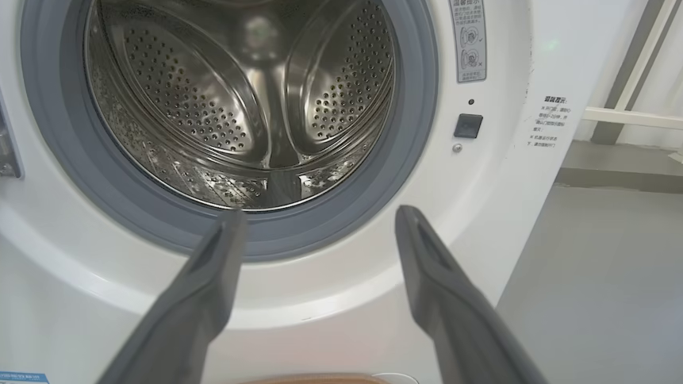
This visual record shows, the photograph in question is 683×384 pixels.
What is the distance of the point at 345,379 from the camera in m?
0.47

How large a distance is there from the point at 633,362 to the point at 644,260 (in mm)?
382

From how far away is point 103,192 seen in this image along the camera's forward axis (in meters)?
0.32

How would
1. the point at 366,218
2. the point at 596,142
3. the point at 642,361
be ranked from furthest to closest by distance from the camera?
1. the point at 596,142
2. the point at 642,361
3. the point at 366,218

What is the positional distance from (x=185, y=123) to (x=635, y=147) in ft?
5.38

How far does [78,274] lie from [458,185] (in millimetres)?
368

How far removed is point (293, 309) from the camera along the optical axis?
1.384ft

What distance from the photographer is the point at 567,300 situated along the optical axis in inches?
33.01

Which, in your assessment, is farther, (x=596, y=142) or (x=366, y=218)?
(x=596, y=142)

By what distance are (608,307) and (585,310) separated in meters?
0.06

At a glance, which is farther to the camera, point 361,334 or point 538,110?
point 361,334

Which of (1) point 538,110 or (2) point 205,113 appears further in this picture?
(2) point 205,113

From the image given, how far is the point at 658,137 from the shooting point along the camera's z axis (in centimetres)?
148.6

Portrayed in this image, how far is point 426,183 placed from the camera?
14.30 inches

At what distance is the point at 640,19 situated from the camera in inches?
47.67

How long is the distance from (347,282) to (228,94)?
38.5cm

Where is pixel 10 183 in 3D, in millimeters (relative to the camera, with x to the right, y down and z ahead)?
(-276, -6, 303)

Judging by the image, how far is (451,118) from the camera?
329 mm

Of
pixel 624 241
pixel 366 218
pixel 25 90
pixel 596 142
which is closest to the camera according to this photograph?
pixel 25 90

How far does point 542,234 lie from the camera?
1023 millimetres

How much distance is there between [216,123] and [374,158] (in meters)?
0.39

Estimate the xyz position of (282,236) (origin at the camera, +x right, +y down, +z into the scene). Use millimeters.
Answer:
(-57, 44, 381)

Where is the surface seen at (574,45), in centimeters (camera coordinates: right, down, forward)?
(17.6, -11.0, 29.0)
